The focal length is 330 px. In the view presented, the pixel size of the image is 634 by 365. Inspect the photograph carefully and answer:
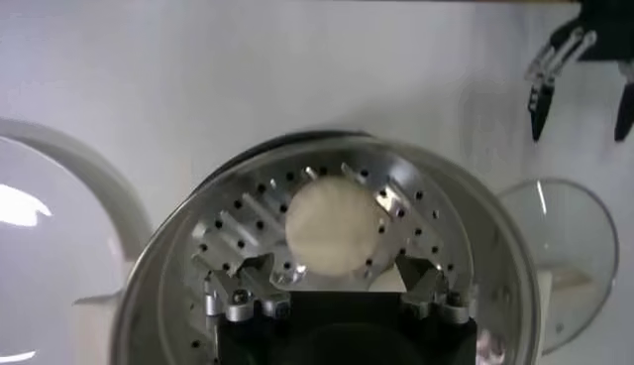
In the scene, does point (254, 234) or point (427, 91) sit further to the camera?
point (427, 91)

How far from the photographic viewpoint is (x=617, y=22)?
0.319 metres

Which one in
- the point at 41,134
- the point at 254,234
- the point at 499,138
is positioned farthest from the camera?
the point at 499,138

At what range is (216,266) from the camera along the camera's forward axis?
270 mm

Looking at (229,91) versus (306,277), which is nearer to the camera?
(306,277)

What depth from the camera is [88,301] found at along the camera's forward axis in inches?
8.56

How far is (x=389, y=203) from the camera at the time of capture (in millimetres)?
282

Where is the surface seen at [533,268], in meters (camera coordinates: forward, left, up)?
(0.231, -0.153, -0.061)

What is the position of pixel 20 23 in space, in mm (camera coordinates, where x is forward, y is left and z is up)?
(342, 317, 169)

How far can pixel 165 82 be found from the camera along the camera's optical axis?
1.224 feet

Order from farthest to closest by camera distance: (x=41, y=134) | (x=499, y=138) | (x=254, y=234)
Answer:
(x=499, y=138) > (x=41, y=134) > (x=254, y=234)

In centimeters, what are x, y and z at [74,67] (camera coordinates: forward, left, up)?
(35.6, 27.2, 12.8)

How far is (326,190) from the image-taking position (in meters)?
0.243

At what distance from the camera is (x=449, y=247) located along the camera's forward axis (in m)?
0.297

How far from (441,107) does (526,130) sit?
0.445ft

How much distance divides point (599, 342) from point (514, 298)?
47.6 cm

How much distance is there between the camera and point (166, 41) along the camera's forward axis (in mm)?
366

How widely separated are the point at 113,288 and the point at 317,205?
0.310 meters

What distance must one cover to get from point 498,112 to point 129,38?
18.60 inches

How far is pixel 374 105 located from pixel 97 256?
384 mm

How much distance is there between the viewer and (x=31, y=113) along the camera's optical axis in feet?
1.170

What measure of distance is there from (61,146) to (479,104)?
52.1 centimetres
